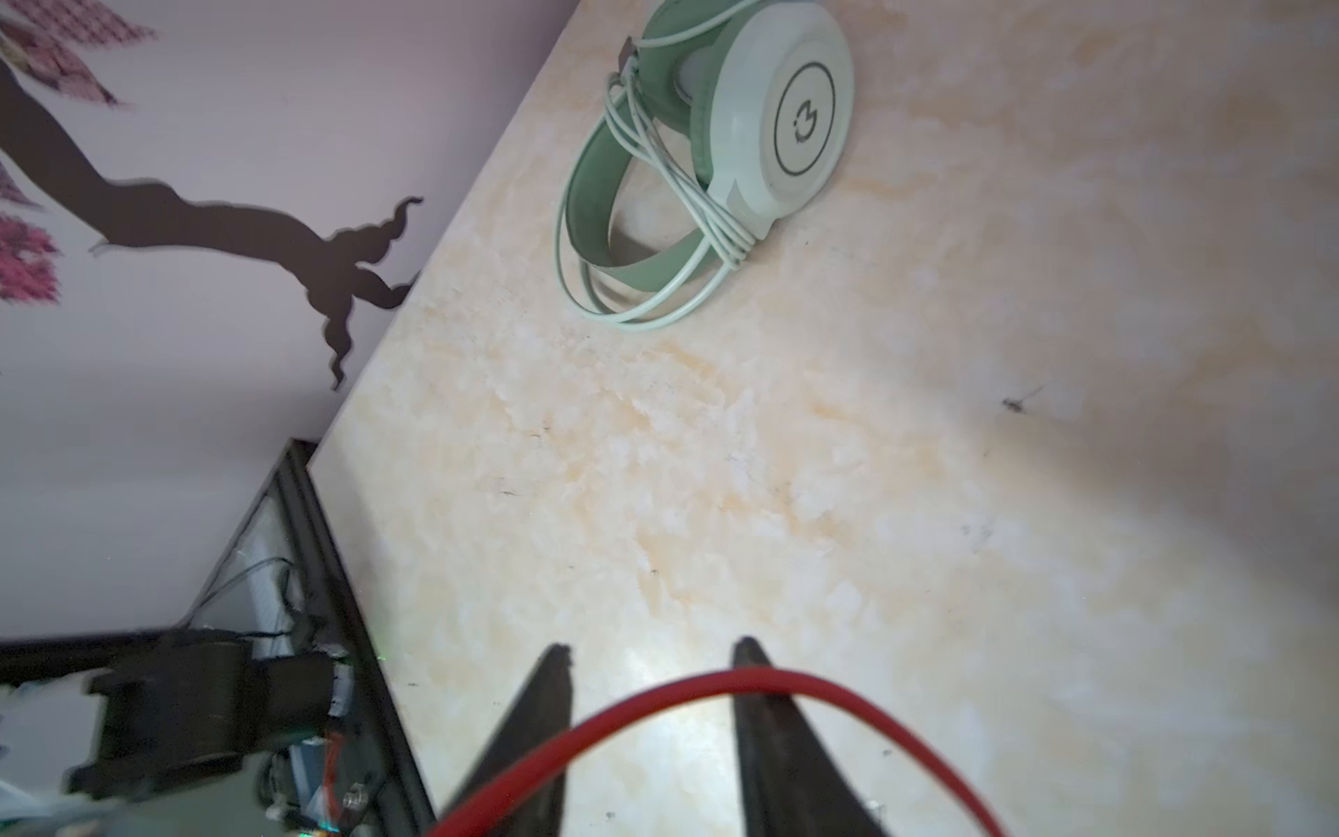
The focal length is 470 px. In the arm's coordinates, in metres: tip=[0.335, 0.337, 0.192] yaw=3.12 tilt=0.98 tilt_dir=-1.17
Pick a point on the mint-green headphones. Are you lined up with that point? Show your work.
Mint-green headphones: pixel (768, 137)
Going straight down, the gripper lands at: (827, 628)
Offset right in the picture: about 0.018 m (measured in the arm's xy plane; from this camera angle, the point appears left of the landing spot)
Offset up in the picture: about 0.220 m
Picture right, in the arm's axes = (cos(yaw), sin(yaw)) = (cos(3.12), sin(3.12)) = (-1.000, 0.022)
Picture up, in the arm's axes = (-sin(yaw), cos(yaw)) = (-0.022, -1.000)
Move = offset right * picture right + offset up * picture up = 0.018 * (-1.000, 0.022) + 0.220 * (-0.022, -1.000) = (-0.023, -0.220) m
New position = tip + move = (0.335, 0.337) + (-0.023, -0.220) = (0.312, 0.117) m
Length of the move = sqrt((-0.023)^2 + (-0.220)^2) = 0.221 m
Lined up (within 0.02 m)? 0.221 >= 0.02, so no
